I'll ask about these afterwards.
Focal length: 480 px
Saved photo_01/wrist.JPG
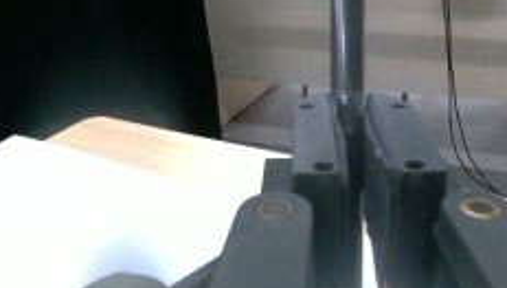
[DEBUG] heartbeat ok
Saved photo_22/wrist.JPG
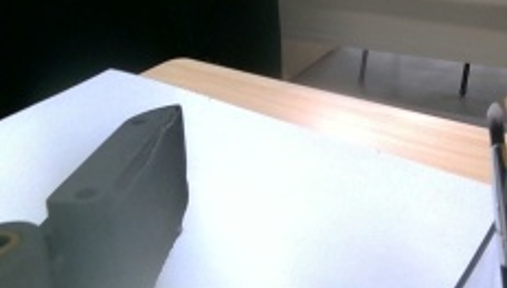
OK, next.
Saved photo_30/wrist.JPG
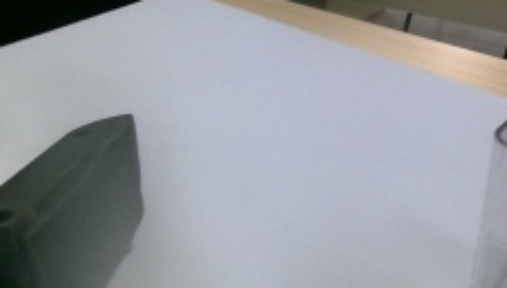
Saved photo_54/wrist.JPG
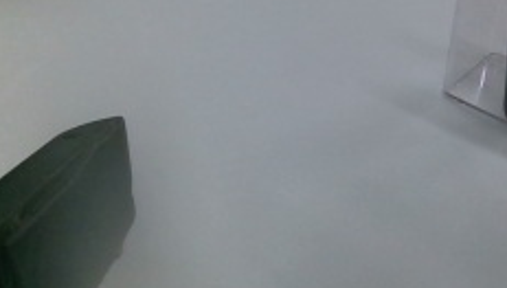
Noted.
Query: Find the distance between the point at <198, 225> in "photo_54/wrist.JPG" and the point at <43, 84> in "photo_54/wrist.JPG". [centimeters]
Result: 14.9 centimeters
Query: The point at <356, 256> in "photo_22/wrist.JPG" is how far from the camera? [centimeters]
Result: 29.1 centimeters
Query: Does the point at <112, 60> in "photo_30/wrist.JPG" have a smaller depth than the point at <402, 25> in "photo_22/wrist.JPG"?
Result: Yes
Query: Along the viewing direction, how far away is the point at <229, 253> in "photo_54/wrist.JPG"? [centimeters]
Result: 18.4 centimeters
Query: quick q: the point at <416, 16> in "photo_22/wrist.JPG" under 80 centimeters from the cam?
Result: No
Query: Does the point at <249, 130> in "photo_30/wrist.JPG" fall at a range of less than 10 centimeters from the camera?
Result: No
